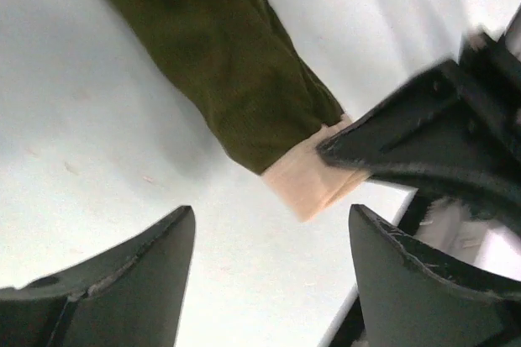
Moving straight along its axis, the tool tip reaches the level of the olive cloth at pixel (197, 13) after 10.7 centimeters.
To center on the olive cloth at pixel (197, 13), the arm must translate left.
